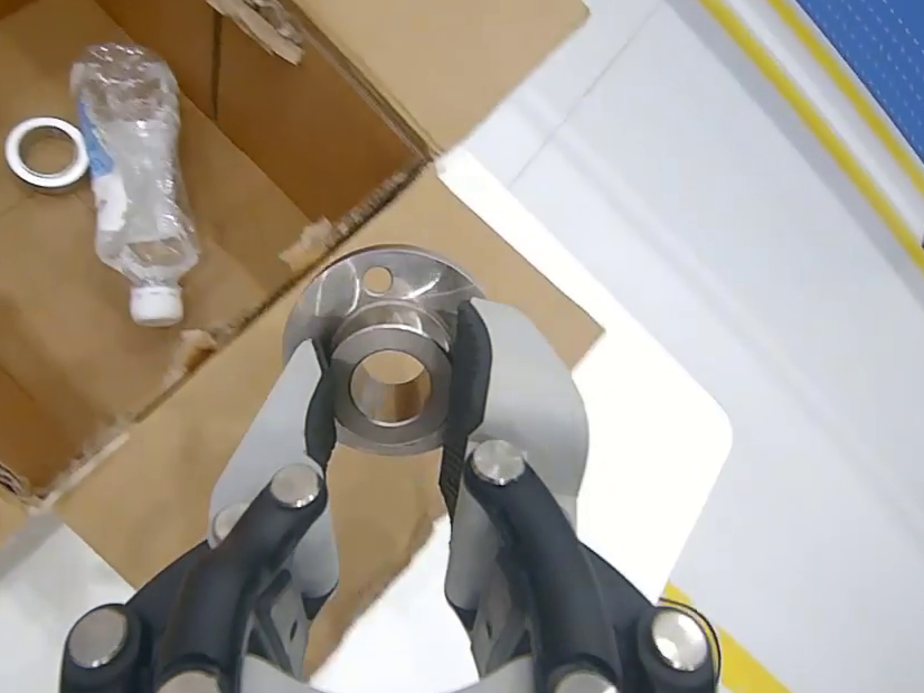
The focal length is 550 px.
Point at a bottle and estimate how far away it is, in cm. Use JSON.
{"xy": [122, 86], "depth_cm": 33.5}
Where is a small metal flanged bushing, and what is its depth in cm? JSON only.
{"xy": [380, 308], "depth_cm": 12.9}
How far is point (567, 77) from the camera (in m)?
1.414
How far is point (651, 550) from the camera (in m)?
0.446
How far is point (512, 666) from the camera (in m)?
0.063
